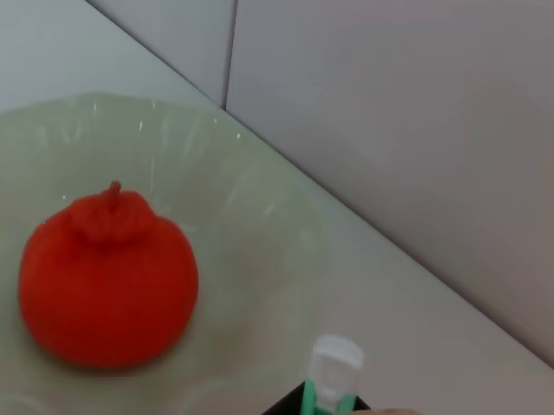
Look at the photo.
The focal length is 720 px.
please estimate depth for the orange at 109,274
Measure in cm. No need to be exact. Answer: approx. 33 centimetres
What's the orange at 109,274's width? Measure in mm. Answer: approx. 83 millimetres
